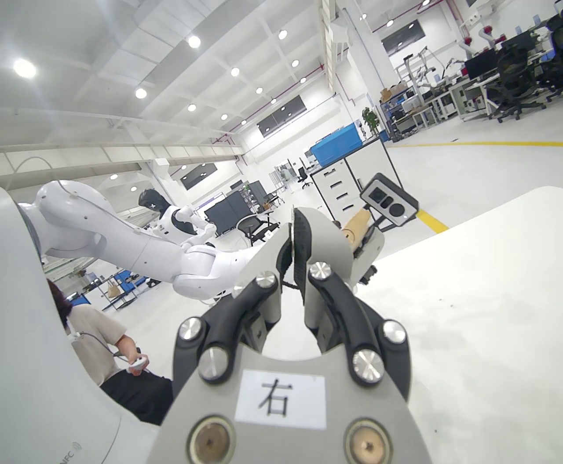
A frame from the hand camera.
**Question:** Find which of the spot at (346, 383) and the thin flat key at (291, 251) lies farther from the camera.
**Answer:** The thin flat key at (291, 251)

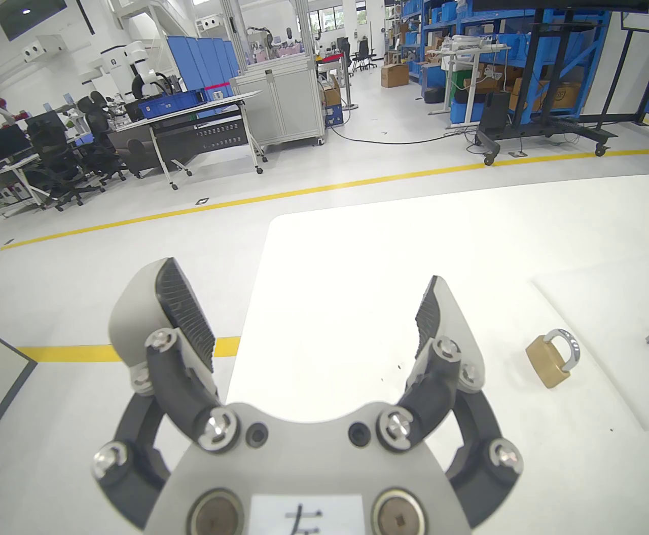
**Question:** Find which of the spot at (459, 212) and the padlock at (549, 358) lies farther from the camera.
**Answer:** The spot at (459, 212)

